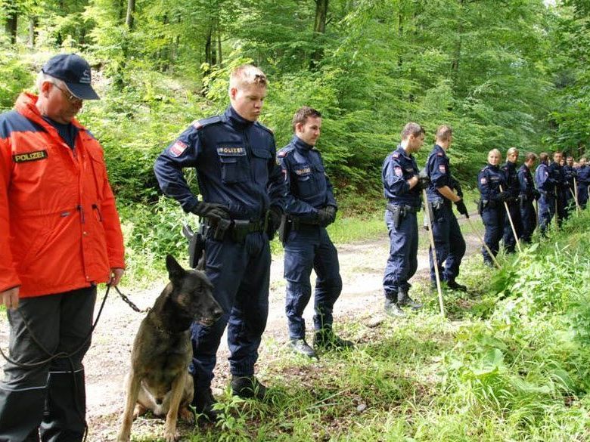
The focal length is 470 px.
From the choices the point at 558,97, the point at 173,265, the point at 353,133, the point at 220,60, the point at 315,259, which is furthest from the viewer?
the point at 220,60

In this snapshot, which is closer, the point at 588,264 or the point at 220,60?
the point at 588,264

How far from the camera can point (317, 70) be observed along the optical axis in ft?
47.5

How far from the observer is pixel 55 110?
2539mm

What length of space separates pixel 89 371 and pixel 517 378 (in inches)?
145

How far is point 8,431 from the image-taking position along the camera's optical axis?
241 centimetres

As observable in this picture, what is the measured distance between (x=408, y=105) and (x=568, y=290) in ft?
40.3

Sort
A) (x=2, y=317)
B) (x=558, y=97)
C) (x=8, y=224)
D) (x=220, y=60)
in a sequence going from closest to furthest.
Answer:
(x=8, y=224)
(x=2, y=317)
(x=558, y=97)
(x=220, y=60)

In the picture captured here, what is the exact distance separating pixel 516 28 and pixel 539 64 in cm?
250

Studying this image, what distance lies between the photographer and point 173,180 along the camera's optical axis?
3.31 meters

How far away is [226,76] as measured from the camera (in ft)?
35.1

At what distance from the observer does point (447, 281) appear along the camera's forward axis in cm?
689

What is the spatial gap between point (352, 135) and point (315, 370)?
1058 centimetres

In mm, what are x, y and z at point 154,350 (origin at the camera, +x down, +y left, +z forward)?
(820, 890, 2992)

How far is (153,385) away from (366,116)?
41.2ft

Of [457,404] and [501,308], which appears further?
[501,308]

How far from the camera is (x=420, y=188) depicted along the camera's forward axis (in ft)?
19.6

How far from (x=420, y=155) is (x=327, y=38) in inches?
211

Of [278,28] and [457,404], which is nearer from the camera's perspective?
[457,404]

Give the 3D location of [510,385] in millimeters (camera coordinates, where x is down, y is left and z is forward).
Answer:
(1210, -1580, 3463)

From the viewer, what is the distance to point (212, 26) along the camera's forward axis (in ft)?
53.5

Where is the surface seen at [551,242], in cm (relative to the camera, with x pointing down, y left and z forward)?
(45, -522, 959)

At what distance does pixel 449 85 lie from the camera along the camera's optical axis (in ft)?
68.0
